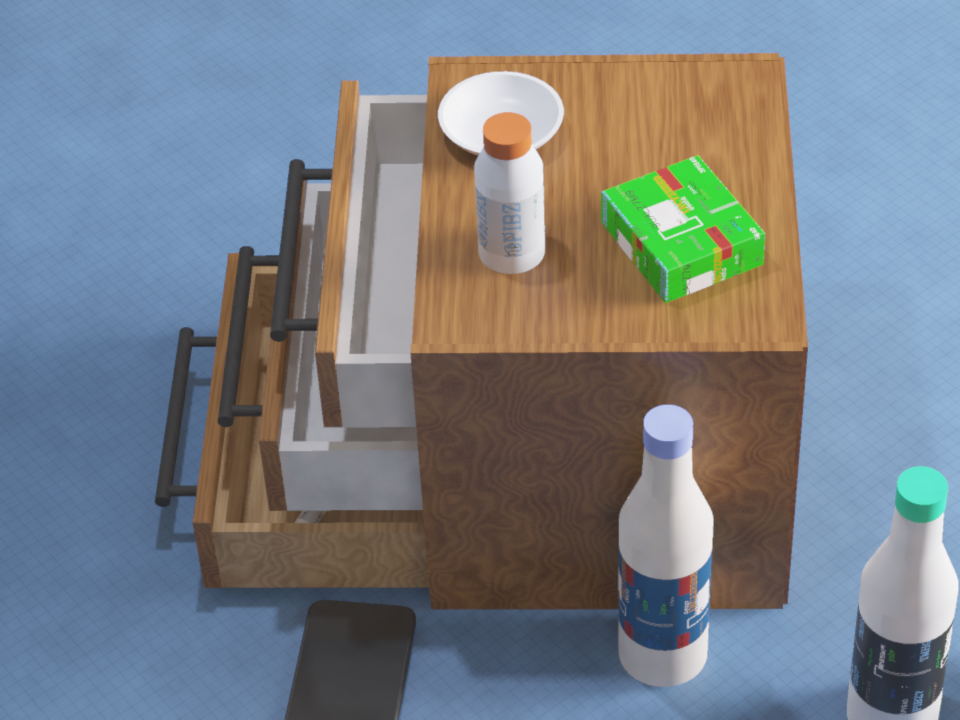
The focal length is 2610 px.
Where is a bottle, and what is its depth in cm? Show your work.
Position in the image: (665, 558)
Edges: (619, 546), (711, 546)
Apparent size = 711 − 619 = 92 px
Physical size ≈ 5.8 cm
Distance from the camera = focal length × physical size ÷ apparent size = 2610 × 5.8 ÷ 92 = 164.5 cm
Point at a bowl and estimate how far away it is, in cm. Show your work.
Position in the image: (499, 97)
Edges: (439, 119), (561, 104)
Apparent size = √((561 − 439)² + (119 − 104)²) = 123 px
Physical size ≈ 8.2 cm
Distance from the camera = focal length × physical size ÷ apparent size = 2610 × 8.2 ÷ 123 = 174.0 cm
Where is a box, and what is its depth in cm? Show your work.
Position in the image: (682, 228)
Edges: (624, 250), (740, 205)
Apparent size = √((740 − 624)² + (250 − 205)²) = 124 px
Physical size ≈ 7.9 cm
Distance from the camera = focal length × physical size ÷ apparent size = 2610 × 7.9 ÷ 124 = 166.3 cm
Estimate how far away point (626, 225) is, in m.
1.65
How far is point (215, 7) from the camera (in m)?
2.26
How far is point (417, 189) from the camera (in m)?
1.83
